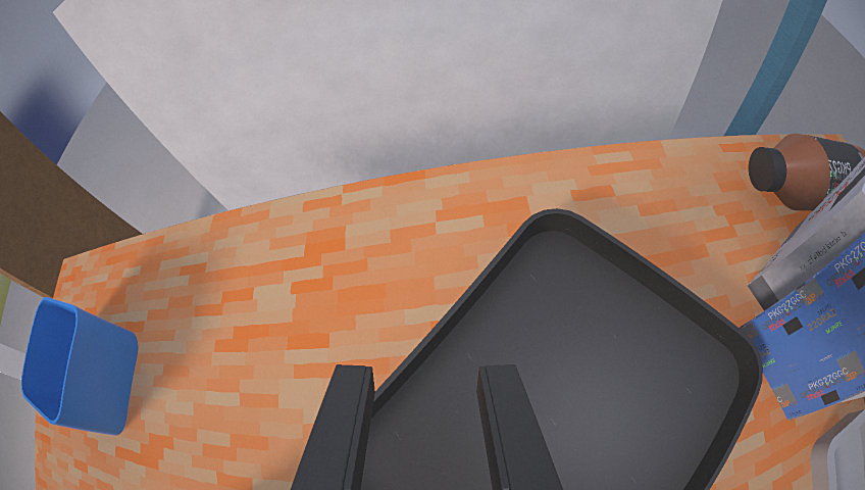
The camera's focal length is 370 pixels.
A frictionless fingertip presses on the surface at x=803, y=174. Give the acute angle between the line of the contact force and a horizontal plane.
40 degrees
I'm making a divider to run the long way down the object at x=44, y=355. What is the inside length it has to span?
9.5 cm
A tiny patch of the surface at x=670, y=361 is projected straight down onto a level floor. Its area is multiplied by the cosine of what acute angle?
0 degrees
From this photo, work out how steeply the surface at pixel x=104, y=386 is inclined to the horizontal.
90 degrees
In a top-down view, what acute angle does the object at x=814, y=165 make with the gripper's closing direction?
3 degrees
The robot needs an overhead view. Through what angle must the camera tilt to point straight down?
29 degrees
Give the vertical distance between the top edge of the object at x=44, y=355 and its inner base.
5.9 cm
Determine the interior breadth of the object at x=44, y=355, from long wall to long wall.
8.4 cm
